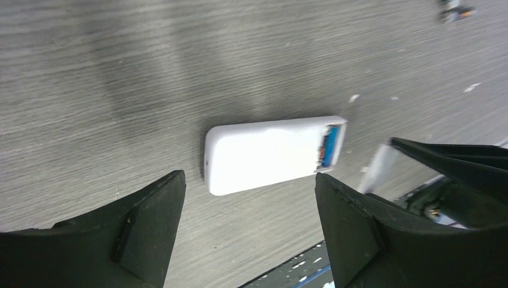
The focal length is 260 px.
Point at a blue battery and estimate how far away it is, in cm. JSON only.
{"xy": [333, 130], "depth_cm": 23.6}
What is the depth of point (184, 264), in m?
0.237
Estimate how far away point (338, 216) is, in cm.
11.0
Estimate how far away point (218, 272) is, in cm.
26.5
